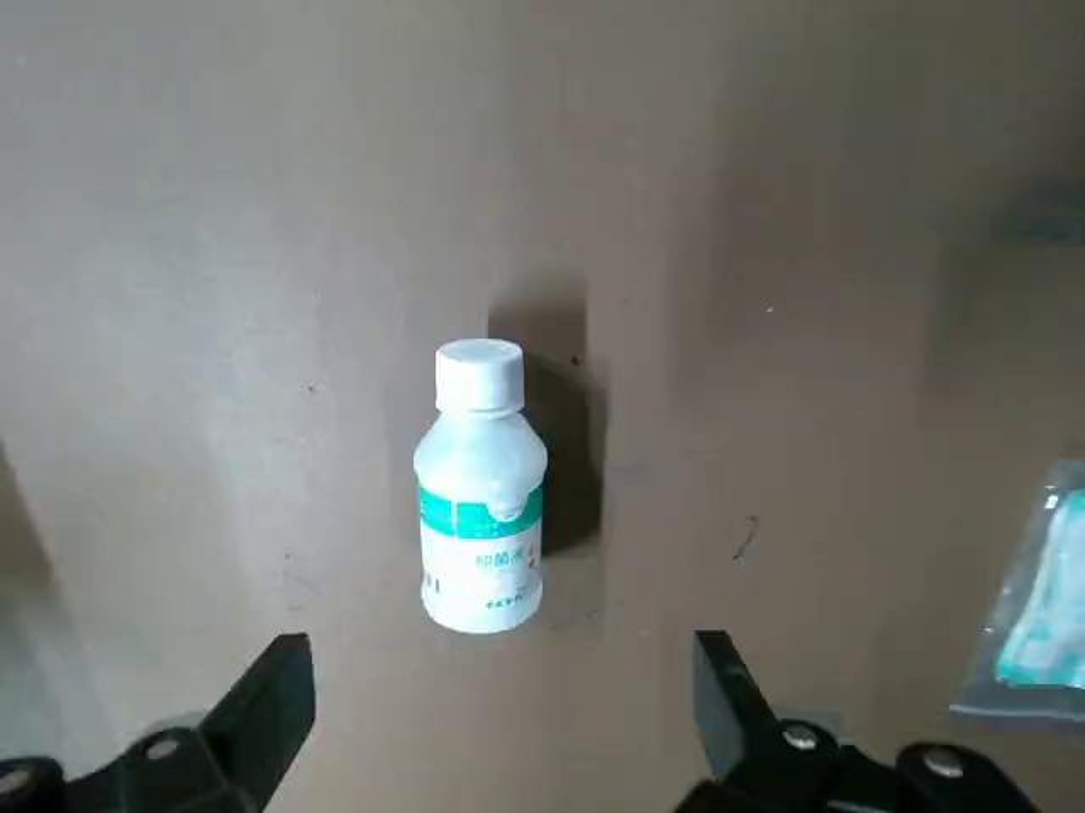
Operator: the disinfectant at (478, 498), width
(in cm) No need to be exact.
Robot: 4 centimetres.
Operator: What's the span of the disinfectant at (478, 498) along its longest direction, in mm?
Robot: 104 millimetres.
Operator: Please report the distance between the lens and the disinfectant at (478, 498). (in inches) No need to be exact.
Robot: 9 inches.
